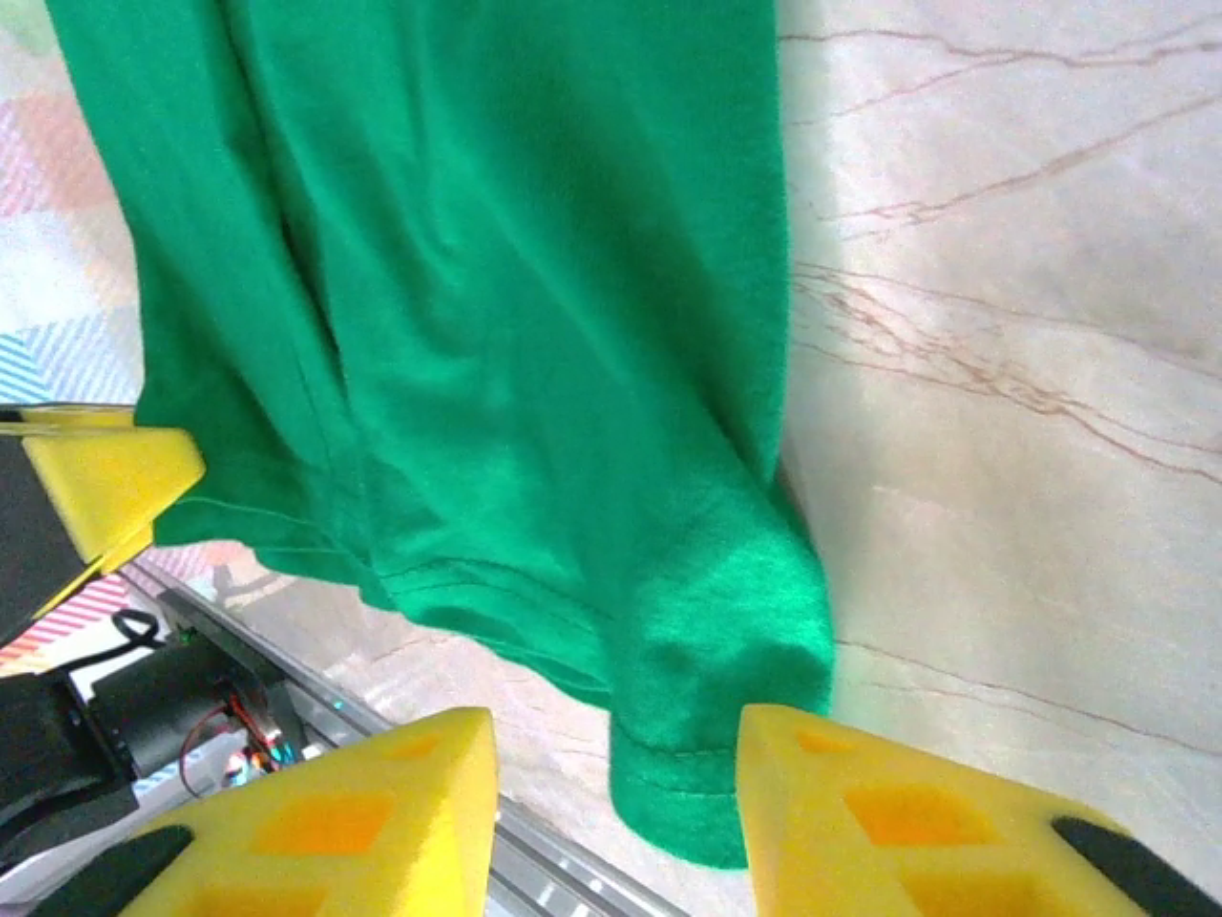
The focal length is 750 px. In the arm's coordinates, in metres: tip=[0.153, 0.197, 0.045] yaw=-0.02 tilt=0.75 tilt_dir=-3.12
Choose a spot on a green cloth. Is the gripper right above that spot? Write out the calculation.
Green cloth: pixel (461, 243)
Where the gripper would land: (741, 634)
Gap right in the image ~ -0.065 m
Gap up in the image ~ 0.048 m
Image right, in the arm's axes = (cos(yaw), sin(yaw)) = (cos(-0.02), sin(-0.02)) = (1.000, -0.020)
Image up, in the arm's axes = (-sin(yaw), cos(yaw)) = (0.020, 1.000)
Move = gap right * image right + gap up * image up = -0.065 * (1.000, -0.020) + 0.048 * (0.020, 1.000) = (-0.064, 0.049) m
Goal = tip + move = (0.153, 0.197) + (-0.064, 0.049) = (0.089, 0.246) m
Length of the move = sqrt((-0.064)**2 + 0.049**2) = 0.081 m
Lined up (within 0.02 m)? 0.081 >= 0.02, so no
